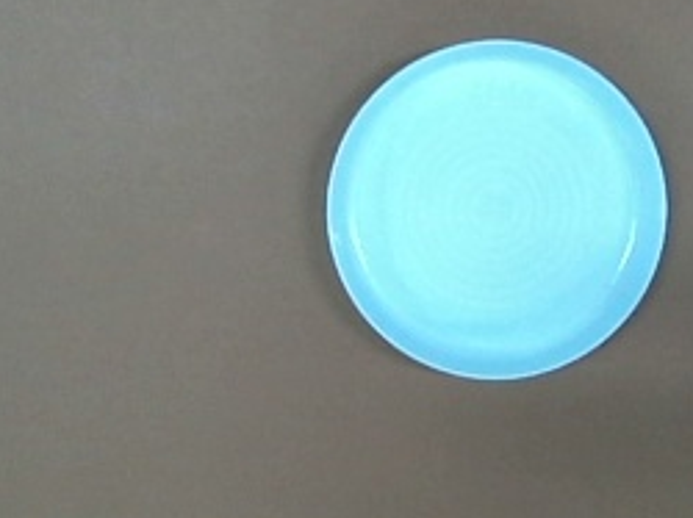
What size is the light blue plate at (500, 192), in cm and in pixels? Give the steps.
True span ≈ 18.6 cm
Edges: (328, 210), (666, 210)
Apparent span = 666 - 328 = 338 px
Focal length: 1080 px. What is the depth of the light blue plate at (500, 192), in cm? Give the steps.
Depth = focal length × true span / apparent span = 1080 × 18.6 / 338 = 59.4 cm
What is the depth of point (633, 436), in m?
0.61
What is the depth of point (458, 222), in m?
0.60
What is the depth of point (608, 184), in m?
0.60
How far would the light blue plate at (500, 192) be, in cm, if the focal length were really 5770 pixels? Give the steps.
Depth = focal length × true span / apparent span = 5770 × 18.6 / 338 = 317.5 cm
